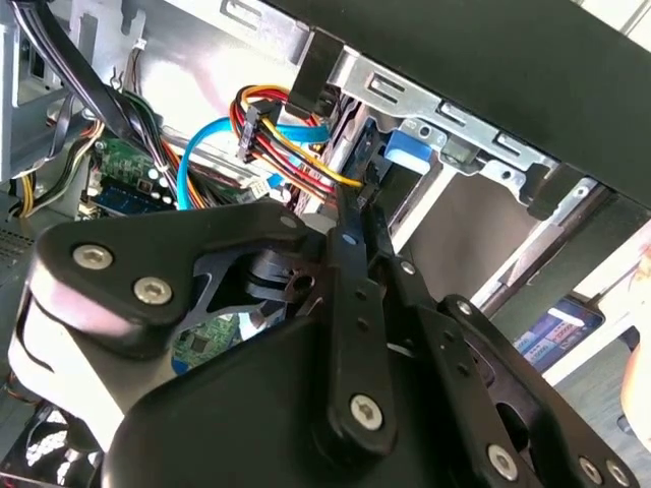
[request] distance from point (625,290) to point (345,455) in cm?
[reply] 41.7 cm
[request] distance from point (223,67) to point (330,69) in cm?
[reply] 18.9 cm
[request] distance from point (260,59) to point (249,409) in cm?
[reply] 26.3 cm
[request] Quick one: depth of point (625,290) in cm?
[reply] 37.2 cm
